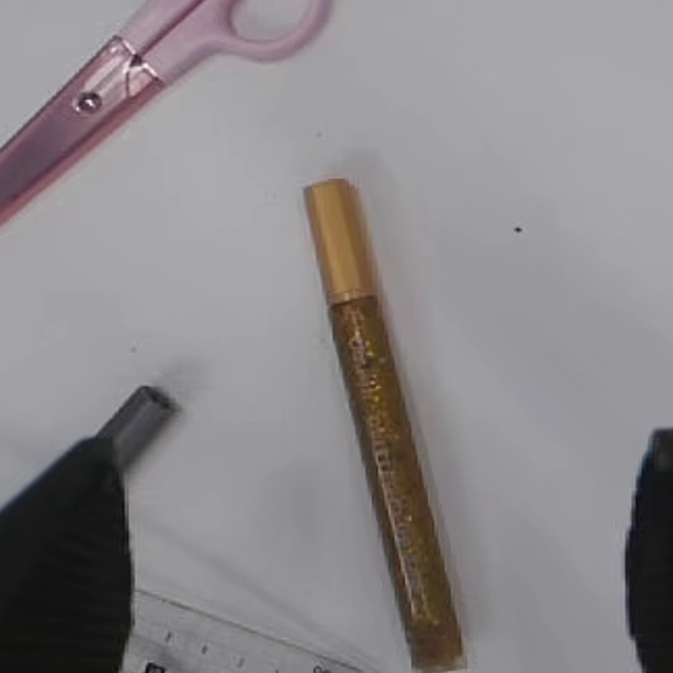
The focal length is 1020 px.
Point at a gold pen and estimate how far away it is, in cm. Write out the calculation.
Position in the image: (381, 414)
Edge pixels: (325, 183), (441, 670)
Size in the image = √((441 − 325)² + (670 − 183)²) = 501 px
True size ≈ 12.8 cm
Depth = focal length × true size ÷ size in the image = 1020 × 12.8 ÷ 501 = 26.1 cm
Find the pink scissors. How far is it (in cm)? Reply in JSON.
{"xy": [181, 28], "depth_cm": 27.7}
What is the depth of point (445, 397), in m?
0.272
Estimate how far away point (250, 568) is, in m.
0.275
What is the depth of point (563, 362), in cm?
27.0
